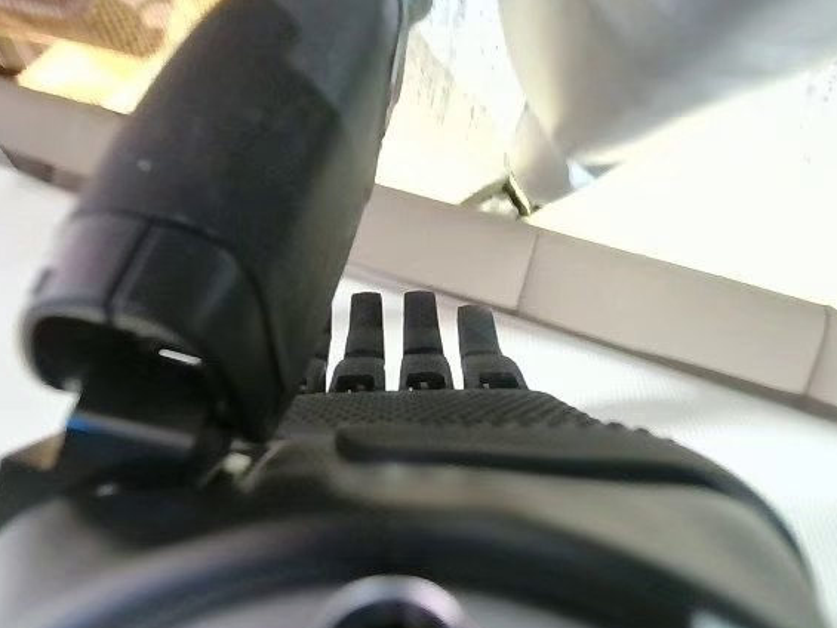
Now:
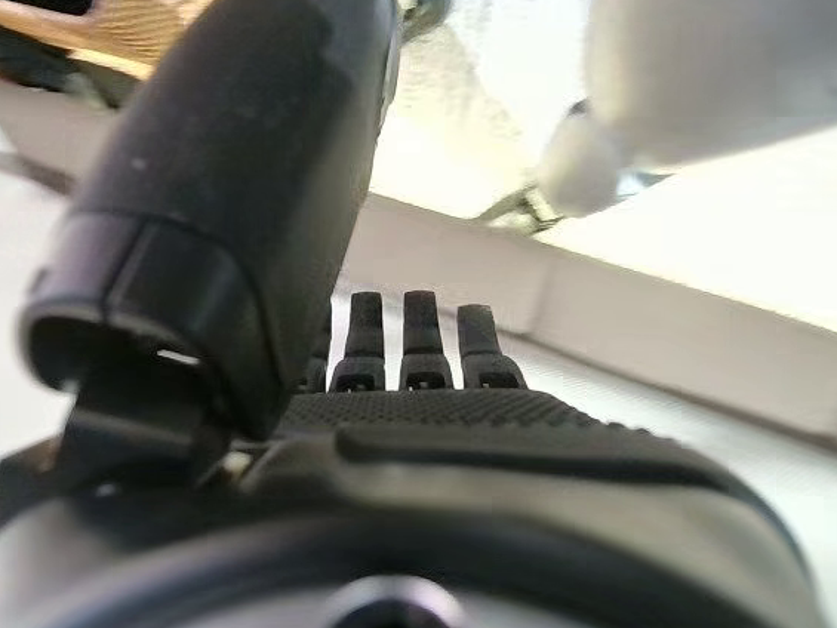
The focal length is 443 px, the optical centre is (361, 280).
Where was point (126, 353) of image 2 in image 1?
on the gripper
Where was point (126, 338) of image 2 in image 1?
on the gripper
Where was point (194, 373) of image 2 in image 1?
on the gripper
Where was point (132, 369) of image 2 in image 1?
on the gripper
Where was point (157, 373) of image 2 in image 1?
on the gripper
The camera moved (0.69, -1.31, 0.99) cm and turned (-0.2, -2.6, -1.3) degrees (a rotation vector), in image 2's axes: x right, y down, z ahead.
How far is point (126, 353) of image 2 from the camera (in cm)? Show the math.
Match in image 1: it moves with the camera, so can't triangulate
Depth ≈ 5.3 cm
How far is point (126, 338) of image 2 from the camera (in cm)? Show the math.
Match in image 1: it moves with the camera, so can't triangulate
Depth ≈ 5.2 cm
